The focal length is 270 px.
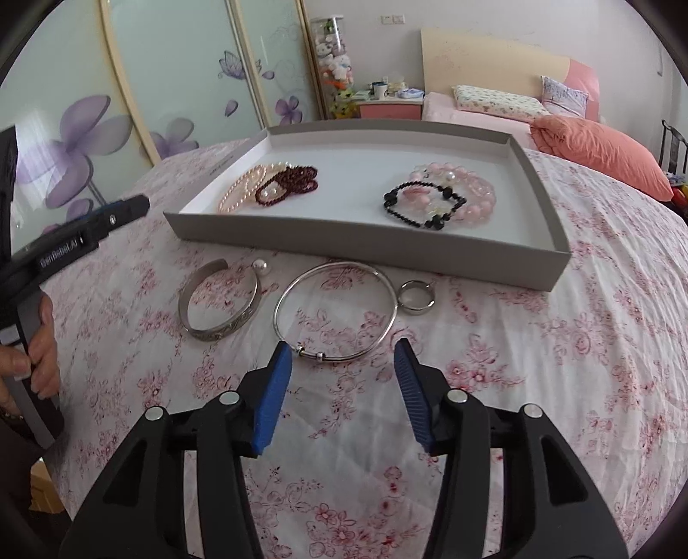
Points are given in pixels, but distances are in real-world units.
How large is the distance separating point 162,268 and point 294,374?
0.174m

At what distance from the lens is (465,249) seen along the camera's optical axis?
0.133m

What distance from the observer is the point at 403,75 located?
61.44 inches

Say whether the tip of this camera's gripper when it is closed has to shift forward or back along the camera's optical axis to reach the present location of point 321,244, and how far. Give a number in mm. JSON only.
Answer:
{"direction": "forward", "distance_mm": 41}

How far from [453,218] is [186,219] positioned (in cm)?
21.7

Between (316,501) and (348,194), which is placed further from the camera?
(348,194)

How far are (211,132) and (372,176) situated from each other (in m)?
1.205

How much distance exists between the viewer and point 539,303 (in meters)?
0.131

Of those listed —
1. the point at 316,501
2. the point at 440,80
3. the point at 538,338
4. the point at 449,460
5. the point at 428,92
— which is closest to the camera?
the point at 449,460

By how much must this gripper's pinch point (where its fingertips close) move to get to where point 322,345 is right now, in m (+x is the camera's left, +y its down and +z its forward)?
(0.012, -0.001, 0.010)

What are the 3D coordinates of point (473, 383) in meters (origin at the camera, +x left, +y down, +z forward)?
(-0.064, 0.051, 0.112)

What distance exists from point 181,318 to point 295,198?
146 mm

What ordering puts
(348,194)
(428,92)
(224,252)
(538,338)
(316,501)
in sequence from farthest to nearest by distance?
1. (428,92)
2. (348,194)
3. (224,252)
4. (538,338)
5. (316,501)

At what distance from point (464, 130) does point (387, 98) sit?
1.677 metres

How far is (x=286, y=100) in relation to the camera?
148.4cm

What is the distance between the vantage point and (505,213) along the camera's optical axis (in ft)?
0.604

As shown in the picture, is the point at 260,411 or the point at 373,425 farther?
the point at 373,425

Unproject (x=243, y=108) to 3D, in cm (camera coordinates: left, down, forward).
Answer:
(55.5, -95.2, 117.9)

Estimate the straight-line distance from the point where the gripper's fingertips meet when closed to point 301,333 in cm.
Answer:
3.1

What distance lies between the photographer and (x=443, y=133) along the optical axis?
261mm

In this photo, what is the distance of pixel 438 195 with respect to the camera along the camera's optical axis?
194 millimetres

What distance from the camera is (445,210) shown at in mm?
184

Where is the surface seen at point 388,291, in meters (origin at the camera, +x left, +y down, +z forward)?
(-0.027, 0.007, 0.156)

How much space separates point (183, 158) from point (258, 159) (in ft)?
0.909

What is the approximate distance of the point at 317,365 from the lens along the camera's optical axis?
13.2cm

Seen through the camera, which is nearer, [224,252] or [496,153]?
[224,252]

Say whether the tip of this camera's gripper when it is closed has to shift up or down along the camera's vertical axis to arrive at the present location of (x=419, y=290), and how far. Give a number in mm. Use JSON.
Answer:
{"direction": "up", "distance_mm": 30}
